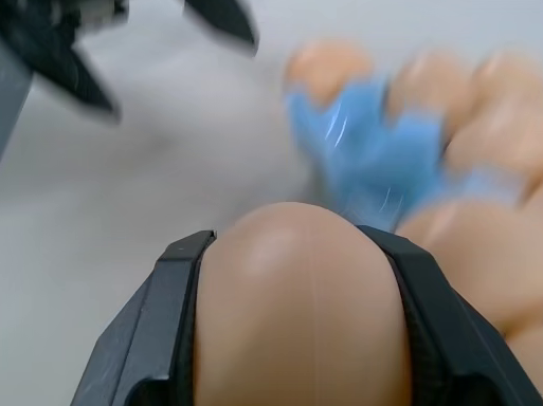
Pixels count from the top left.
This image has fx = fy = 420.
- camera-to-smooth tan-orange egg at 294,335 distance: 59 mm
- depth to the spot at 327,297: 62 mm
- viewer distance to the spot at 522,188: 148 mm
